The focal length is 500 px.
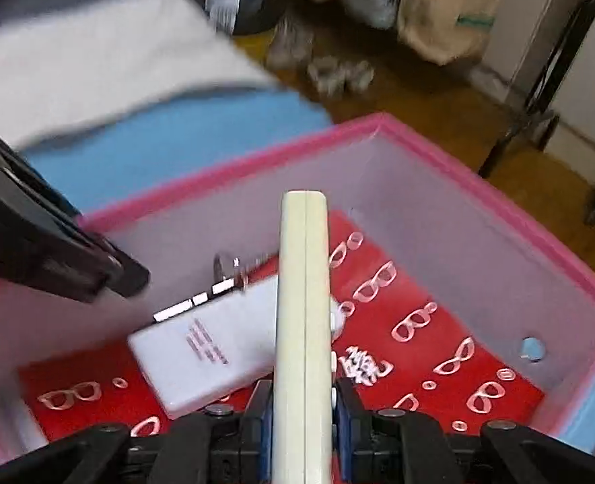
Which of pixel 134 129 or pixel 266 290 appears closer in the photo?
pixel 266 290

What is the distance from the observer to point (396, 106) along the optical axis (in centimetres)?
147.7

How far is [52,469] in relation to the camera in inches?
2.90

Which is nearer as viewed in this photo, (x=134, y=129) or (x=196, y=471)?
(x=196, y=471)

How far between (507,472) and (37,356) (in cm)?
24.1

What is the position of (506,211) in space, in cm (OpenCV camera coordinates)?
(13.0, -2.1, 29.6)

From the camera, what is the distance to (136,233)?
237mm

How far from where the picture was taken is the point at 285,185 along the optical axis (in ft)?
0.975

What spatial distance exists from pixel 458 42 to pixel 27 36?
1.200 metres

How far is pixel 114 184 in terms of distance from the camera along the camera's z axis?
0.389 m

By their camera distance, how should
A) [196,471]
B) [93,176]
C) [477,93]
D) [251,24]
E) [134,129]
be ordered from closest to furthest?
[196,471] → [93,176] → [134,129] → [251,24] → [477,93]

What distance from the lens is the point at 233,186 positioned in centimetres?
26.5

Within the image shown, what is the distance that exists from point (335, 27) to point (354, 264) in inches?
64.90

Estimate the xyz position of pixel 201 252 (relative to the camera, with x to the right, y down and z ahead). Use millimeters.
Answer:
(-54, 6, 279)

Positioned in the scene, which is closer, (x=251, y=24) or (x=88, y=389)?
(x=88, y=389)

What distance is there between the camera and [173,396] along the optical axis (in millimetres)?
242

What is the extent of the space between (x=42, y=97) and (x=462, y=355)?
1.482ft

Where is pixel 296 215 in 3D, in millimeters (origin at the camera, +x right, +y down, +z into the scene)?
(0, -8, 159)

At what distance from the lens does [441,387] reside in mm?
287

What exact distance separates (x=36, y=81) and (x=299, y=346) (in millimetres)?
486

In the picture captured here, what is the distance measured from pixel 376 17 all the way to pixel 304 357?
155.8 centimetres

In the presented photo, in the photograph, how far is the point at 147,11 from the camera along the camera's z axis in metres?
0.636

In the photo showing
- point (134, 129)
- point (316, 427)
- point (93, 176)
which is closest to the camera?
point (316, 427)
